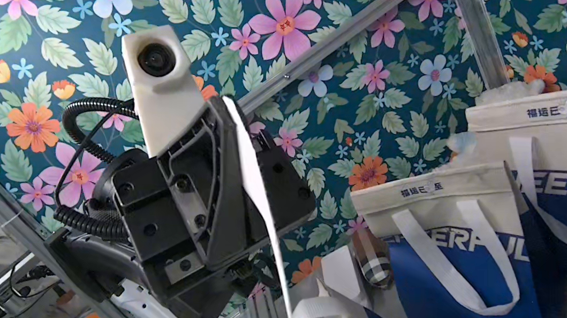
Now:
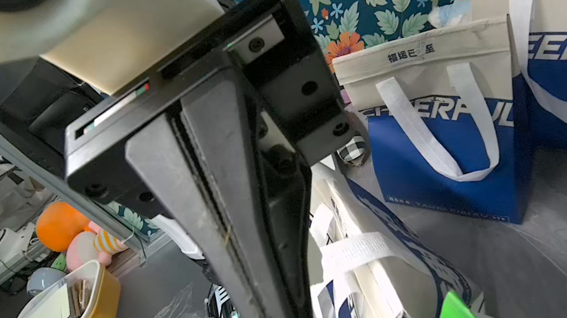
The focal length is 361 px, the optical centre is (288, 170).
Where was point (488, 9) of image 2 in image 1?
[491, 149]
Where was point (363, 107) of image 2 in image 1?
[382, 235]
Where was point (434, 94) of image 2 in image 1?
[449, 225]
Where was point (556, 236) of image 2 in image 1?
out of view
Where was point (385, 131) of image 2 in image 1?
[406, 258]
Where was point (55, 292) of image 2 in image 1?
out of view
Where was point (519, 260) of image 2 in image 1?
out of view
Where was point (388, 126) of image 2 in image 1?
[408, 254]
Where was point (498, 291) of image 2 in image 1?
out of view
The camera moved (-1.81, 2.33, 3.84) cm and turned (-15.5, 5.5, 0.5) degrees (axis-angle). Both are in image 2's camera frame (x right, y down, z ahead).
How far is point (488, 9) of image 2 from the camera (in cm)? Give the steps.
In image 1: (491, 149)
Lens distortion: small, but non-square pixels can throw off triangulation
Depth by eye ≈ 41.5 cm
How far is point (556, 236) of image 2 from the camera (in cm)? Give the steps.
In image 1: out of view, so can't triangulate
Depth by eye ≈ 44.3 cm
